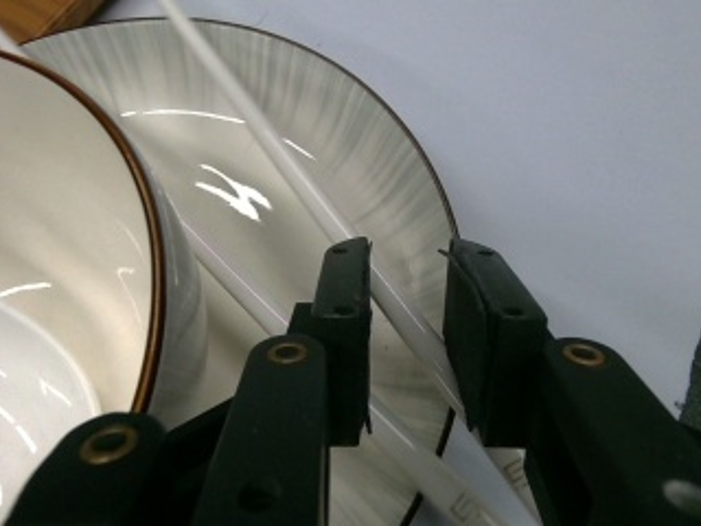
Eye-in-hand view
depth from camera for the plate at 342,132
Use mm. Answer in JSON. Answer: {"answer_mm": 142}
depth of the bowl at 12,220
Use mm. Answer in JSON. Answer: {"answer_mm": 122}
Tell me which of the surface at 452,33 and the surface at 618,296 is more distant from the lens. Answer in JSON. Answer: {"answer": "surface at 452,33"}
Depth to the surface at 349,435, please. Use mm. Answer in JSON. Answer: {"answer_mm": 76}
